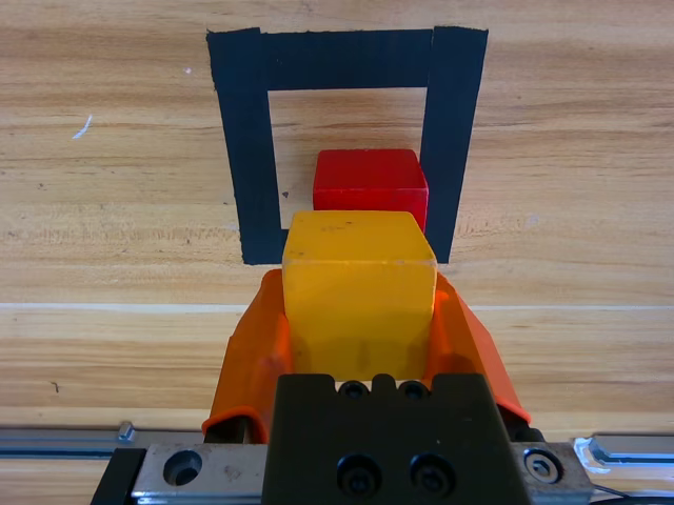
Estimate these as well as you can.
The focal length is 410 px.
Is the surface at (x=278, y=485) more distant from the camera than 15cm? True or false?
False.

